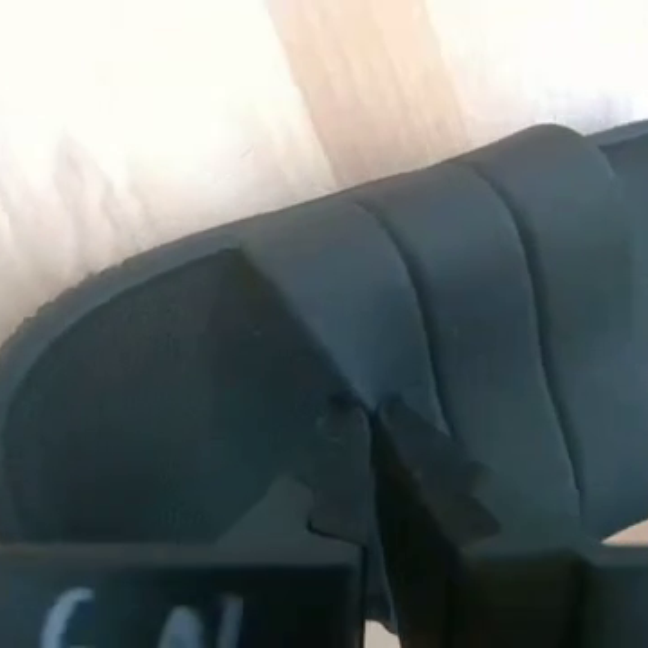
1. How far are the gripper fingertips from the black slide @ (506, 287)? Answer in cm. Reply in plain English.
4.2 cm from the fingertips.
